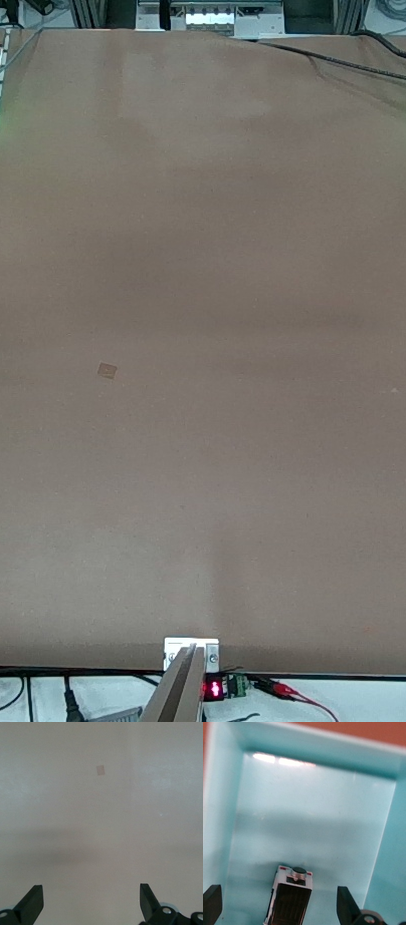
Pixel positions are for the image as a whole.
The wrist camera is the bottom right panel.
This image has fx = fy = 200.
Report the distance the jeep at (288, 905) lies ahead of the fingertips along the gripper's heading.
approx. 8.2 cm
